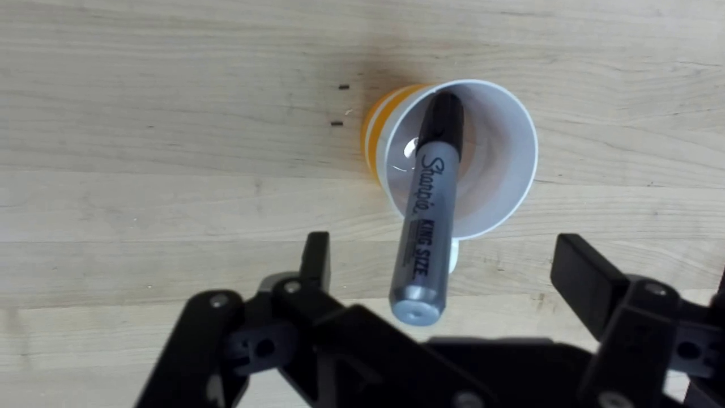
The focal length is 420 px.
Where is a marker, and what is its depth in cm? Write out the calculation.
Location: (424, 209)
Opposite edges: (407, 205), (454, 212)
Span in the image = sqrt((454 - 407)^2 + (212 - 205)^2) = 48 px
True span: about 2.0 cm
Distance from the camera = focal length * true span / span in the image = 420 * 2.0 / 48 = 17.5 cm
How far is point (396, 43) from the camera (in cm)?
24.5
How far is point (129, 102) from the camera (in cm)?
22.8
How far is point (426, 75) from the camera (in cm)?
25.3
